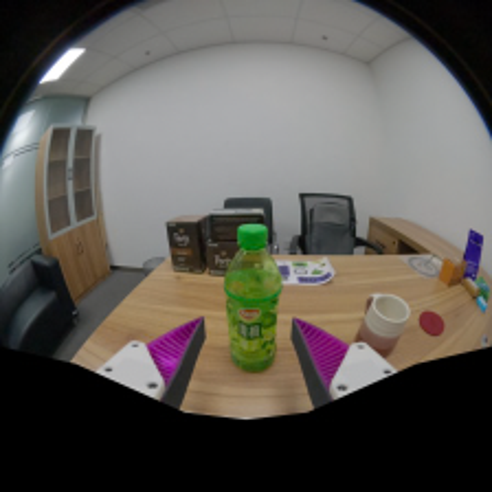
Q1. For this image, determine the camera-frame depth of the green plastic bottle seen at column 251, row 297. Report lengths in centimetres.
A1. It's roughly 18.6 cm from the lens.

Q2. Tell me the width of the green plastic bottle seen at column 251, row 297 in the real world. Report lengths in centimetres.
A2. That'd be about 5.3 cm.

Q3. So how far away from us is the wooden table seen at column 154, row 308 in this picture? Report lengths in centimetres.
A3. The camera is 40.0 cm from the wooden table seen at column 154, row 308.

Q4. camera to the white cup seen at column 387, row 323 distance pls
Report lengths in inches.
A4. About 7.4 in from the camera.

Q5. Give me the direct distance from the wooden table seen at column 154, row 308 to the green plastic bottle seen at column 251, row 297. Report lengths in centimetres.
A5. Estimated: 32.5 cm.

